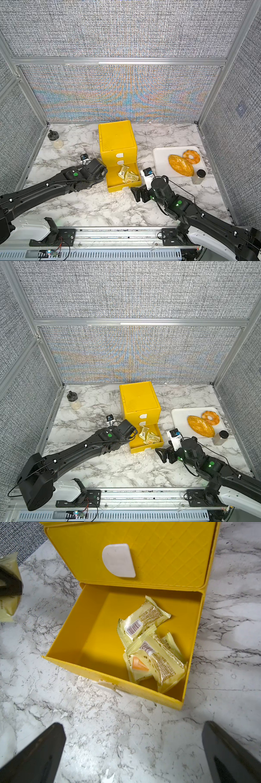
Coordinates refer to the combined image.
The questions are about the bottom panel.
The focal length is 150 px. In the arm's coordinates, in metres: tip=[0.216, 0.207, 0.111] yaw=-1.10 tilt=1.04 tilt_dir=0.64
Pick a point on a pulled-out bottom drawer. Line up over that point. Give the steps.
Pulled-out bottom drawer: at (69, 630)
Going straight down, the gripper lands at: (155, 738)
Offset right in the picture ≈ -0.121 m
Offset up in the picture ≈ 0.138 m
Picture right, in the arm's axes = (cos(yaw), sin(yaw)) = (cos(-1.10), sin(-1.10)) = (0.454, -0.891)
Picture up, in the arm's axes = (-sin(yaw), cos(yaw)) = (0.891, 0.454)
Move = offset right × picture right + offset up × picture up = -0.121 × (0.454, -0.891) + 0.138 × (0.891, 0.454) = (0.068, 0.170) m
Target = tip + move = (0.216, 0.207) + (0.068, 0.170) = (0.284, 0.377) m
Distance to move = √(0.068² + 0.170²) = 0.183 m
Already lined up (within 0.02 m)? 0.183 ≥ 0.02, so no
